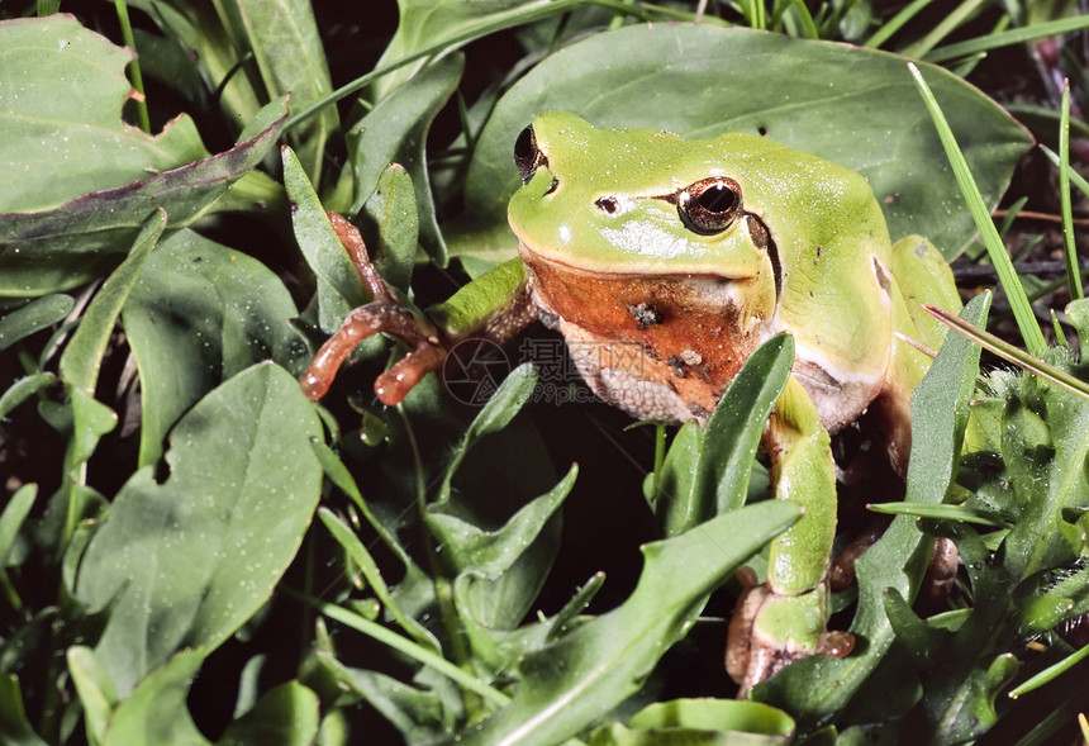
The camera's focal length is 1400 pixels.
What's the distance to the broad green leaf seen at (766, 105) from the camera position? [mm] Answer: Around 91 mm.
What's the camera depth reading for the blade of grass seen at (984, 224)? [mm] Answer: Around 79 mm.
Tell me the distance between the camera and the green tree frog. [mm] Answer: Around 81 mm.
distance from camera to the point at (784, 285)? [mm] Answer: Around 85 mm.
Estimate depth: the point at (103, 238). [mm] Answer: Around 77 mm.
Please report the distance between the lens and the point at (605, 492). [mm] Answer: Around 84 mm.
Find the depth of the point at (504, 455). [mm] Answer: Around 80 mm.
